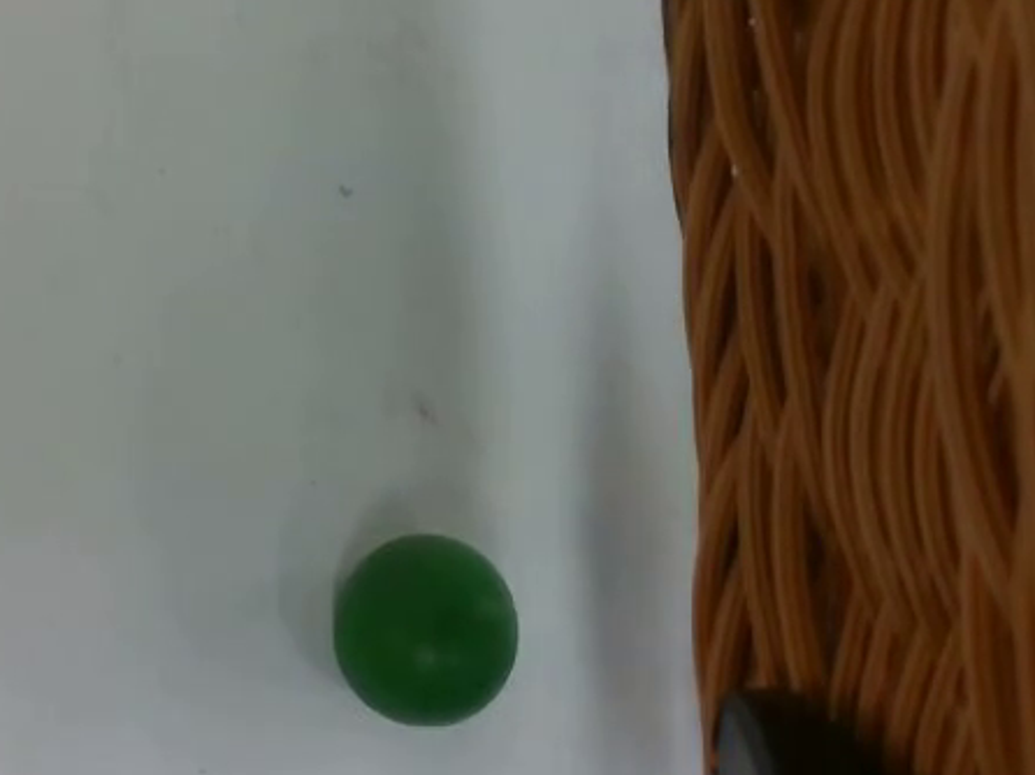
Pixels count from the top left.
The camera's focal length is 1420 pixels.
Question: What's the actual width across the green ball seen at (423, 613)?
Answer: The green ball seen at (423, 613): about 1.7 in.

